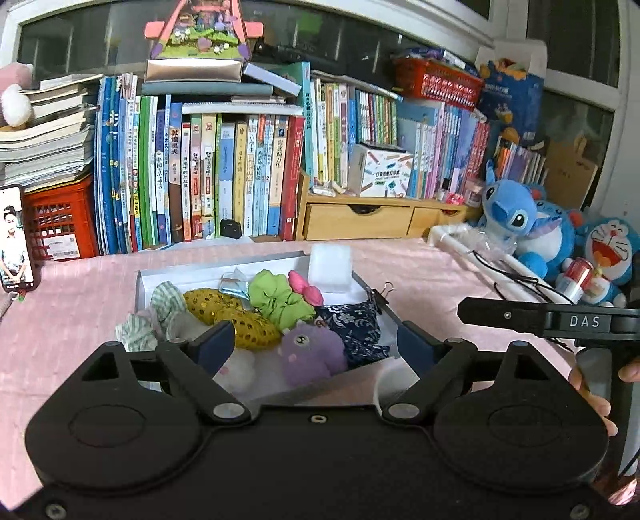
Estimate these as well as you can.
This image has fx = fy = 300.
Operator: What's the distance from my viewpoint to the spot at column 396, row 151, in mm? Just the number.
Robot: 565
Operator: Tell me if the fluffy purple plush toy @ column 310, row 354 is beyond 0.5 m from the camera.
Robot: nope
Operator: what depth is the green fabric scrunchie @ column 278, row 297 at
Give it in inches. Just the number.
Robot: 14.1
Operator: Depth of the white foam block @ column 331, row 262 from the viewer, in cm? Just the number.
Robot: 40.7
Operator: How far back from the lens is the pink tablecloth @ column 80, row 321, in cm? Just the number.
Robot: 28.5
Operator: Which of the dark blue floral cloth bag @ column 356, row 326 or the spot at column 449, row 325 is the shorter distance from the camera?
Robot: dark blue floral cloth bag @ column 356, row 326
